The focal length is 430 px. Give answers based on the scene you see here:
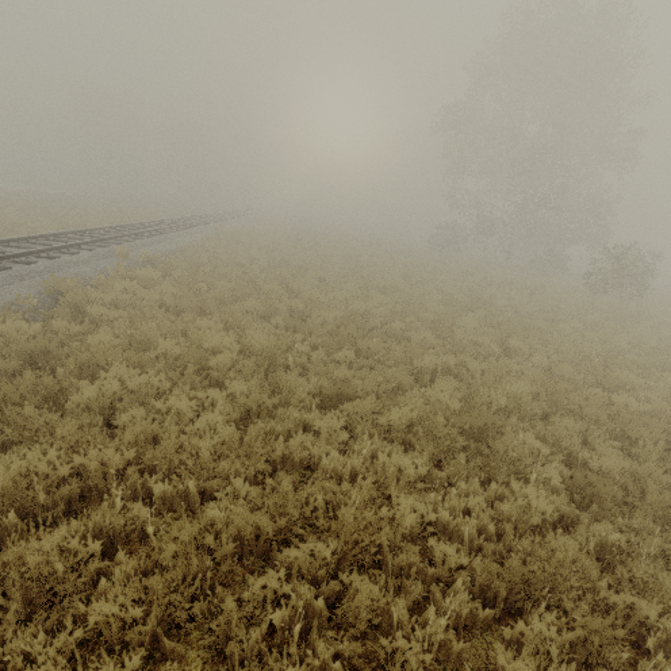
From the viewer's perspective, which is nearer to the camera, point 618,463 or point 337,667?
point 337,667

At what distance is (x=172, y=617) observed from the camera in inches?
128

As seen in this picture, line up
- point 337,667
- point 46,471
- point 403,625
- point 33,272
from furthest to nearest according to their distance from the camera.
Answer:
point 33,272 > point 46,471 > point 403,625 > point 337,667

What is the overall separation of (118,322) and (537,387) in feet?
28.8

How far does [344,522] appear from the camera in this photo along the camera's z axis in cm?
391

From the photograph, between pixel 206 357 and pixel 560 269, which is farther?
pixel 560 269

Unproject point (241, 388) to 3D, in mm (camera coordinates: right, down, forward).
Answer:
(-1448, 846, 6752)

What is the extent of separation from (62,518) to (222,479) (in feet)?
5.08

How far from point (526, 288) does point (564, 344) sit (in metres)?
9.80

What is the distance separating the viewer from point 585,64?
28.9 meters

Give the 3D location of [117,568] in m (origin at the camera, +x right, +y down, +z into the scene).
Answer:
(-1.86, 2.00, 3.66)

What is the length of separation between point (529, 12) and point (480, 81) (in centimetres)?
483

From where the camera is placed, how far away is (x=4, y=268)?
36.2 ft

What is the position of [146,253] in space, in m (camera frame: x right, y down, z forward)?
(-6.61, -2.83, 15.75)

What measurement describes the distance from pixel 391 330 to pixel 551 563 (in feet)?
24.2

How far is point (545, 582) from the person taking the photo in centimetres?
387

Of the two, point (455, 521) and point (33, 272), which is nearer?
point (455, 521)

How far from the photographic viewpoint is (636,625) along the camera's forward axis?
3651 mm

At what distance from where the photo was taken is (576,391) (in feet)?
26.3

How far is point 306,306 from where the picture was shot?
12.0 meters

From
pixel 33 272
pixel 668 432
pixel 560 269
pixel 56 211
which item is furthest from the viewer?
pixel 560 269

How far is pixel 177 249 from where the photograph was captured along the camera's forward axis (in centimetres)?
1952
